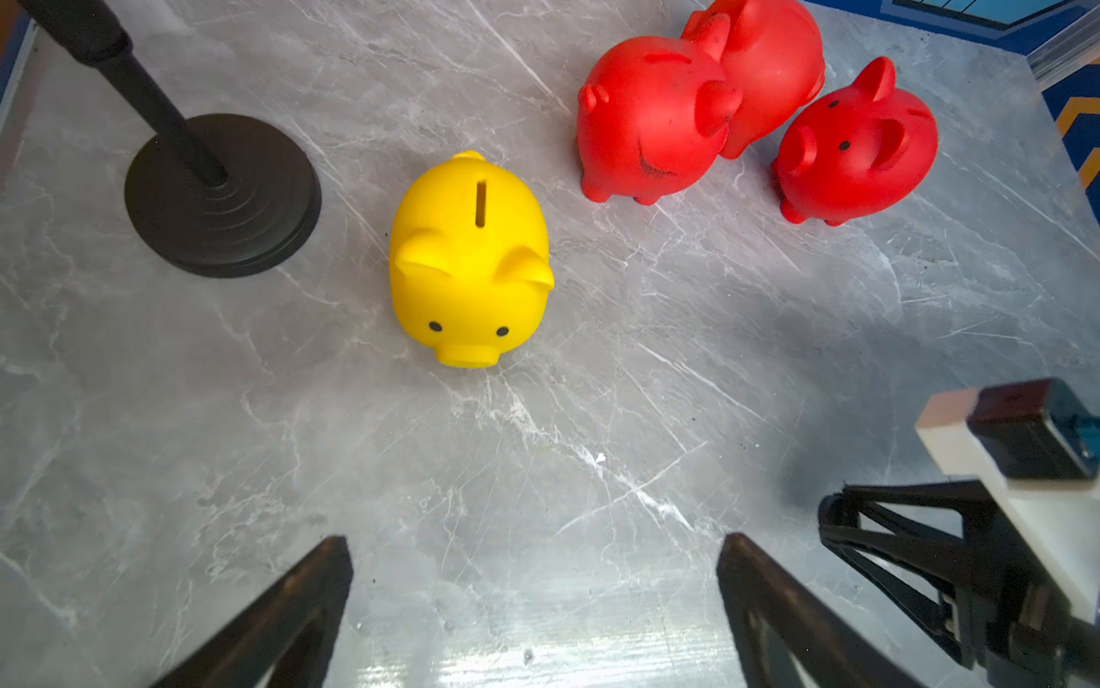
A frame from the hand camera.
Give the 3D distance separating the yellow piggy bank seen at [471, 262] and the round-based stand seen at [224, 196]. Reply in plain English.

That's roughly 19.0 centimeters.

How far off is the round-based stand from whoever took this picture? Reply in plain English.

Roughly 25.5 centimeters.

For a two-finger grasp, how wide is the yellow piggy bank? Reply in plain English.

Close to 8.7 centimeters.

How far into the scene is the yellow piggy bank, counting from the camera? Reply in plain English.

I'd estimate 19.5 centimeters.

